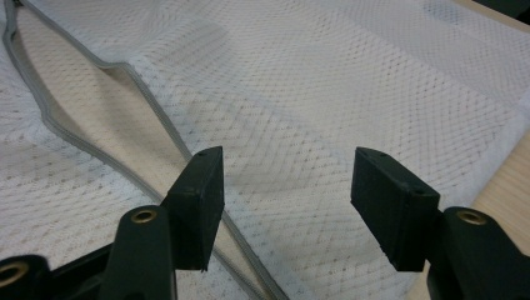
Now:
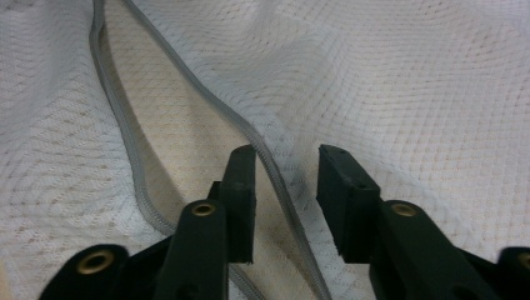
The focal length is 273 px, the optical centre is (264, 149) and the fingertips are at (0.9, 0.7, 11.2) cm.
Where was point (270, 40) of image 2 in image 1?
[159, 29]
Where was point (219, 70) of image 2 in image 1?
[118, 51]
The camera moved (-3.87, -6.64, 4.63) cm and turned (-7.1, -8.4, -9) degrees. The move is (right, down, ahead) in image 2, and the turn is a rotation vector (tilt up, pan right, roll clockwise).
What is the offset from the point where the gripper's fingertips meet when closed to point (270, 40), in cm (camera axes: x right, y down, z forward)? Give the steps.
Match in image 1: (159, 29)
Lens distortion: small
Without the rotation = (159, 29) rotated by (7.1, 8.4, 9) degrees = (220, -21)
Shift in y = -21 - 40 = -61 px
Pixels from centre = -21 - 149 = -170 px
Depth = (focal length × move down - pixels from centre × move ahead) / shift = (273 × (-6.64) - (-170) × 4.63) / (-61) = (-1812.72 - (-787.1)) / (-61) = -1025.62 / (-61) = 16.8 cm
Right of the camera = (x - centre x) × depth / focal length = (270 - 264) × 16.8 / 273 = 0.4 cm
Down from the camera = (y - centre y) × depth / focal length = (40 - 149) × 16.8 / 273 = -6.7 cm
From the fingertips = (right, down, depth) - fingertips = (0.4, -6.7, 16.8) - (0.9, 0.7, 11.2) = (-0.5, -7.4, 5.6) cm
Would closing now pinch that exact spot? no
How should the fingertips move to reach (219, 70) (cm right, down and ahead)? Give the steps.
Match in image 1: (118, 51)
Lens distortion: small
Without the rotation = (118, 51) rotated by (7.1, 8.4, 9) degrees = (178, -1)
Shift in y = -1 - 70 = -71 px
Pixels from centre = -1 - 149 = -150 px
Depth = (focal length × move down - pixels from centre × move ahead) / shift = (273 × (-6.64) - (-150) × 4.63) / (-71) = (-1812.72 - (-694.5)) / (-71) = -1118.22 / (-71) = 15.7 cm
Right of the camera = (x - centre x) × depth / focal length = (219 - 264) × 15.7 / 273 = -2.6 cm
Down from the camera = (y - centre y) × depth / focal length = (70 - 149) × 15.7 / 273 = -4.5 cm
From the fingertips = (right, down, depth) - fingertips = (-2.6, -4.5, 15.7) - (0.9, 0.7, 11.2) = (-3.5, -5.2, 4.5) cm
Would closing now pinch that exact spot? no
